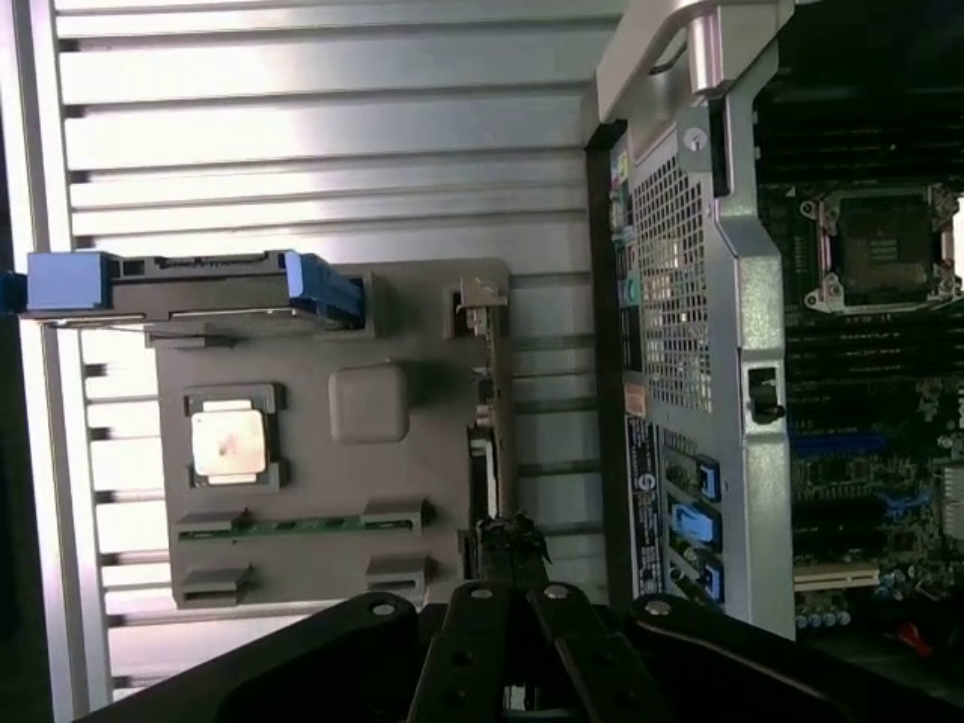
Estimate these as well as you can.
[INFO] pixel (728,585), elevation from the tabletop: 15.3 cm
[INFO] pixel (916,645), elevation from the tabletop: 5.4 cm
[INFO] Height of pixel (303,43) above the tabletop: 0.0 cm
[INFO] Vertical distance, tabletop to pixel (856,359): 1.9 cm
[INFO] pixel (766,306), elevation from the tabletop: 16.9 cm
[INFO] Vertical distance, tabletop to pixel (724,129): 15.2 cm
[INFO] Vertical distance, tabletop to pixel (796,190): 1.9 cm
